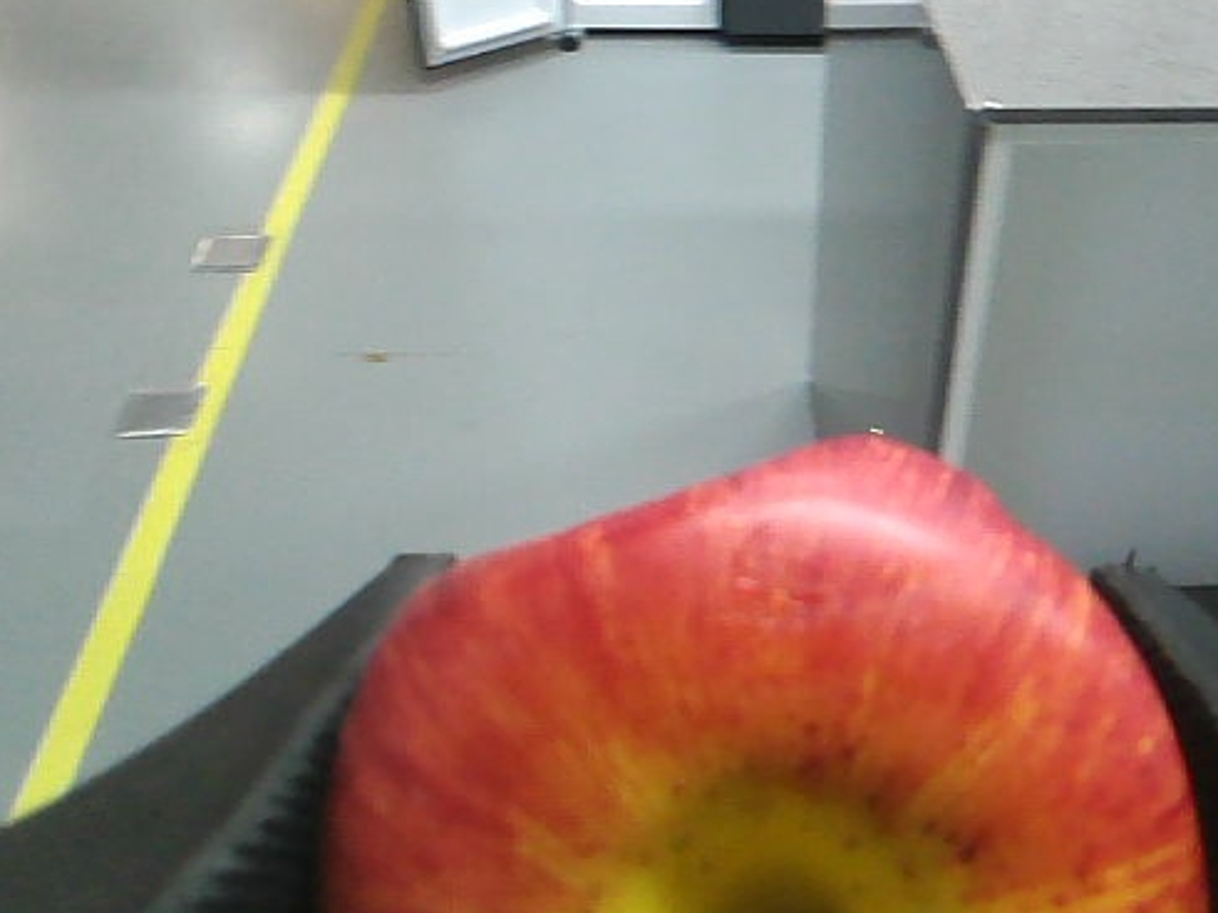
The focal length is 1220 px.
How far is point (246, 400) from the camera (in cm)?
198.5
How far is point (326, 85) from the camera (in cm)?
282.2
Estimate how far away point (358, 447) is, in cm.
190.7
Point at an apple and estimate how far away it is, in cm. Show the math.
Position in the image: (792, 718)
Opposite edges: (353, 707), (1162, 707)
Apparent size = 1162 - 353 = 809 px
Real size ≈ 5.8 cm
Distance = focal length × real size / apparent size = 1220 × 5.8 / 809 = 8.7 cm
